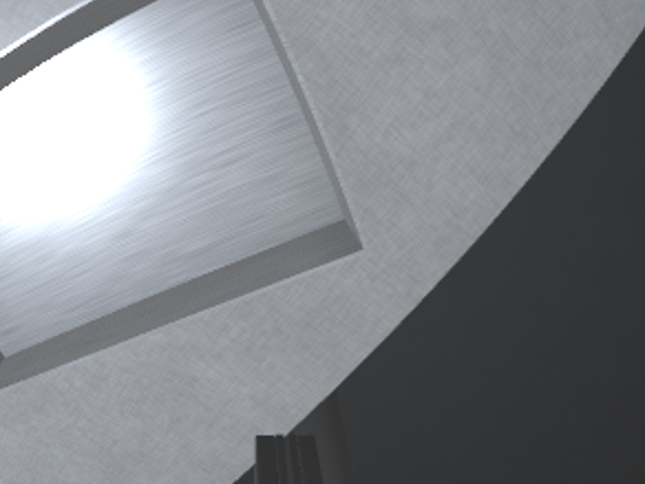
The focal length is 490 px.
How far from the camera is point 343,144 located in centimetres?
31.2

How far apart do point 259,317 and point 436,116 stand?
185mm

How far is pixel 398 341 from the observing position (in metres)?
1.128

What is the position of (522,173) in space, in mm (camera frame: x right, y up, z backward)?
(145, 52, -332)

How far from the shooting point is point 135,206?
11.94 inches

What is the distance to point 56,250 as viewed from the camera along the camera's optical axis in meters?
0.304

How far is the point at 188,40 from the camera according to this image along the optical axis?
0.909 ft

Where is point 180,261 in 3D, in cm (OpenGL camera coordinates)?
(-9.6, -1.3, -31.9)

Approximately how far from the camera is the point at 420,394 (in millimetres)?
1185

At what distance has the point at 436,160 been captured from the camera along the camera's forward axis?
1.057 ft

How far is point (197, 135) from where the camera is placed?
29.5 cm

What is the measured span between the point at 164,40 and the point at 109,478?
14.49 inches
